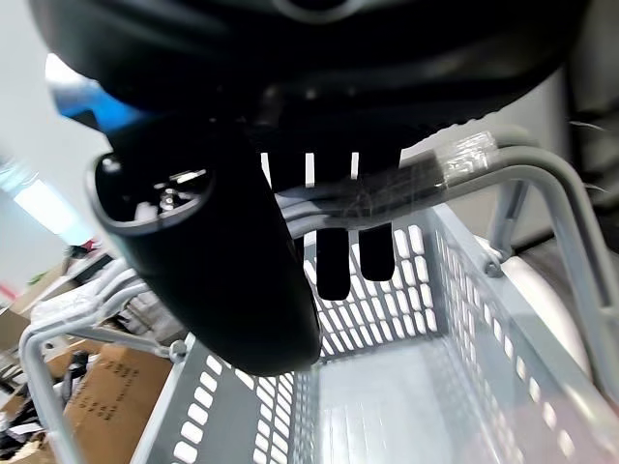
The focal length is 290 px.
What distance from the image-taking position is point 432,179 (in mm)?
96

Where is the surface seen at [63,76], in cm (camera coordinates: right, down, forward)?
(-4.3, -2.9, 5.1)

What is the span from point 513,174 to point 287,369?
0.104 metres

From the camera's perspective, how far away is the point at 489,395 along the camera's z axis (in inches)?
9.32

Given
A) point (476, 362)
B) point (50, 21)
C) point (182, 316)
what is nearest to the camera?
point (50, 21)

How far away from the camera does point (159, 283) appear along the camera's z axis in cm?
6.1

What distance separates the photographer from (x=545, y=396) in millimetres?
148

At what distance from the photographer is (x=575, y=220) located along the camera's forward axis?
4.36 inches

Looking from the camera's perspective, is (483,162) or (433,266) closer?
(483,162)

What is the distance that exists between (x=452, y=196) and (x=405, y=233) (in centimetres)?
24.8

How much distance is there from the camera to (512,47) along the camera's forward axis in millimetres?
48

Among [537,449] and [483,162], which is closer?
[483,162]

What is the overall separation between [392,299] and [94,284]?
32.6 cm

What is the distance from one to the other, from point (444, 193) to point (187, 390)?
0.266 meters

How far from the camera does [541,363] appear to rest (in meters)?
0.145

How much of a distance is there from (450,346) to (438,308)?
1.92 inches

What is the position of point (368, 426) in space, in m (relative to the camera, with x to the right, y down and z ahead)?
(0.073, 0.229, 0.362)

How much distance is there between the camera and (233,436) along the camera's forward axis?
0.933 feet

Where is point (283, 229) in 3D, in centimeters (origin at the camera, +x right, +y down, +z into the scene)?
(-0.6, -0.3, 6.5)

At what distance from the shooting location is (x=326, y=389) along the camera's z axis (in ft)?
1.363

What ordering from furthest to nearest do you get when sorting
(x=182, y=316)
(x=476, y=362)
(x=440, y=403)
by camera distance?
(x=440, y=403) > (x=476, y=362) > (x=182, y=316)

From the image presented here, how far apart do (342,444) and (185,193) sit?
0.406 m

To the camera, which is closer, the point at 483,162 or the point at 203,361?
the point at 483,162
